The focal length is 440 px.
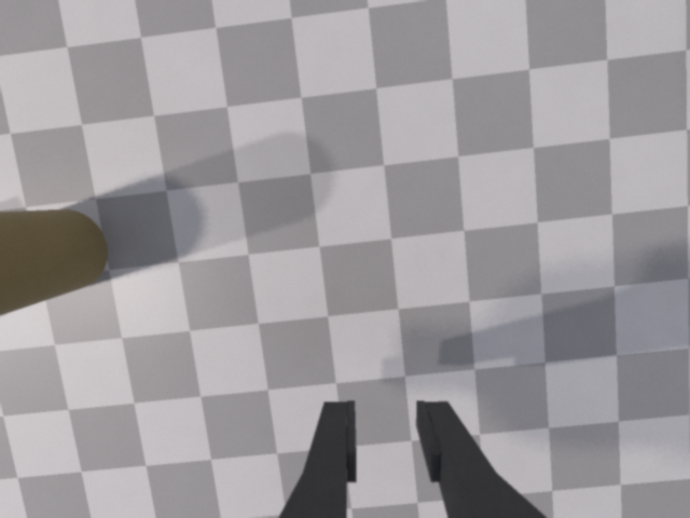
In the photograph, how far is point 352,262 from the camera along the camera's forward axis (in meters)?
0.143

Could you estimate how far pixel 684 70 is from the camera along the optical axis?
133 mm

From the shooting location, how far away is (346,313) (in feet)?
0.478

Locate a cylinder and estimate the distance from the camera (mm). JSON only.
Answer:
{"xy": [47, 256], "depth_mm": 116}

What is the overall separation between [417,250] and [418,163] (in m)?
0.027

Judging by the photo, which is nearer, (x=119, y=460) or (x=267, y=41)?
(x=267, y=41)

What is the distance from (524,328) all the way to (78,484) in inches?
6.42

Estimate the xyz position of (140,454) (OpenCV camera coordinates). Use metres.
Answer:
(-0.071, 0.068, 0.154)

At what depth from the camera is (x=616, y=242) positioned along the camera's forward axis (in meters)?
0.141

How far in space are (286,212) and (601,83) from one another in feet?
0.340

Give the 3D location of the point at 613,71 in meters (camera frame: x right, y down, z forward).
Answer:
(0.081, -0.056, 0.134)

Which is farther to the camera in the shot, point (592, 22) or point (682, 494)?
point (682, 494)

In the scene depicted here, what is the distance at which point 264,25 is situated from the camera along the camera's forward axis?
0.440 ft

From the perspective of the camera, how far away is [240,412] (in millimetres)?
151

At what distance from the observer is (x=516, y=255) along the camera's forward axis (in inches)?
5.59

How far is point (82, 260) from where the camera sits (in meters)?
0.131

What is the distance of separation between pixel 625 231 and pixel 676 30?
2.37 inches
